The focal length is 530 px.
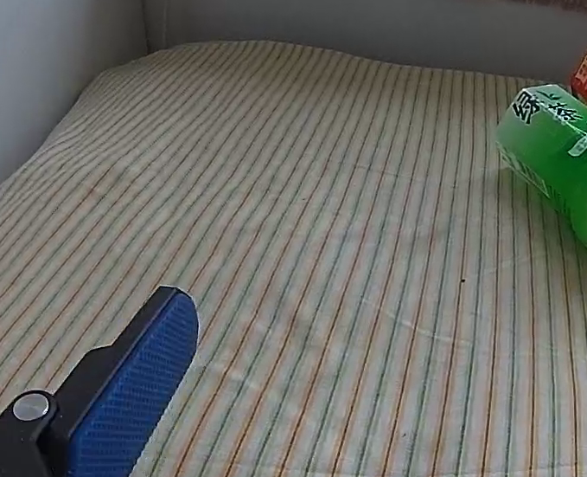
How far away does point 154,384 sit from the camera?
97 millimetres

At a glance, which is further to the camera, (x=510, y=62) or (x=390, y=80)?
(x=510, y=62)

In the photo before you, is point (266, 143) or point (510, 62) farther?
point (510, 62)

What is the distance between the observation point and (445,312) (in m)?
0.245

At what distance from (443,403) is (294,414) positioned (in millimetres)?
61

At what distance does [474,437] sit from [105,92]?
39.1cm

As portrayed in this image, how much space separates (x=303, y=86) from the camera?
16.61 inches

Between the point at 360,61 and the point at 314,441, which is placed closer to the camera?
the point at 314,441

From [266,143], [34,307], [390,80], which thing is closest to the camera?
[34,307]

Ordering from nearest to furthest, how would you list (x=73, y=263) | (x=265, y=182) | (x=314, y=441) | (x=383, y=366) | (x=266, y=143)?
(x=314, y=441) < (x=383, y=366) < (x=73, y=263) < (x=265, y=182) < (x=266, y=143)

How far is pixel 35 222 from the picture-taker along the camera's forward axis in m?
0.296

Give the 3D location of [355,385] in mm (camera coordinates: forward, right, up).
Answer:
(220, 24, -63)

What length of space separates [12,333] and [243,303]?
4.75 inches

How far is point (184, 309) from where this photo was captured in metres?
0.111

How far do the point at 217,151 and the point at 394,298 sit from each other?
0.161 meters

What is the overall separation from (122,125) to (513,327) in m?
0.297

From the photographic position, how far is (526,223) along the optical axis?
0.940 feet

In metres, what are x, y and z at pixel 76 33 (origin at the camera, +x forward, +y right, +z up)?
(0.437, -0.208, 0.175)

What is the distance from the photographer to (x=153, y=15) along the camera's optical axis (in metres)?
0.539

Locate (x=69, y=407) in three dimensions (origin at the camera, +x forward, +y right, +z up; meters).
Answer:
(0.078, -0.037, -0.028)

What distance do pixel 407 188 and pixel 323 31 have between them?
0.255 meters

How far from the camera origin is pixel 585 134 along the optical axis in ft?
0.825

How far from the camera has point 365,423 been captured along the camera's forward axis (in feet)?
0.678
